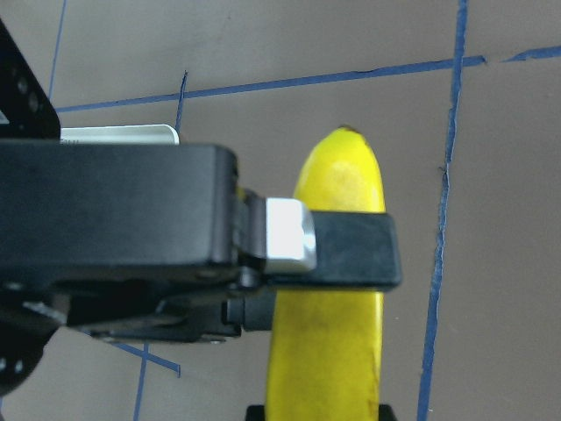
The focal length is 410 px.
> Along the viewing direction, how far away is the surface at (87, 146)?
approx. 9.1 centimeters
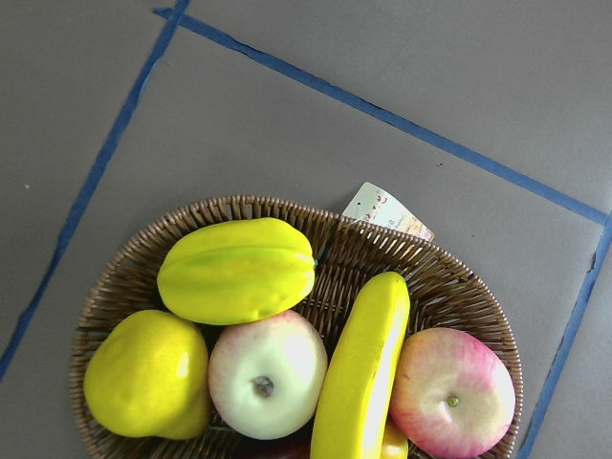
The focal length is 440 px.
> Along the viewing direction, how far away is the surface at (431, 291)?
approx. 33.5 centimeters
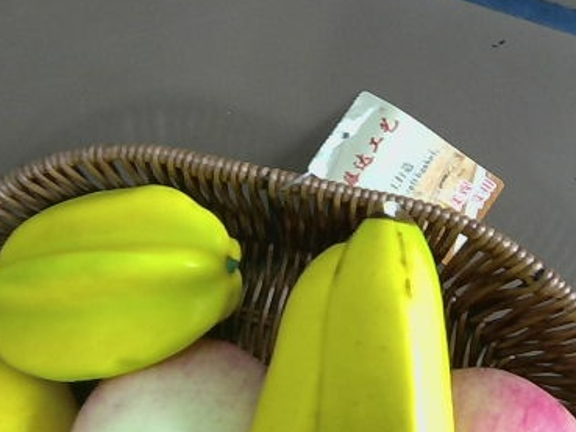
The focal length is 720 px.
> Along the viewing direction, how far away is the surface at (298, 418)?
approx. 22.7 centimeters
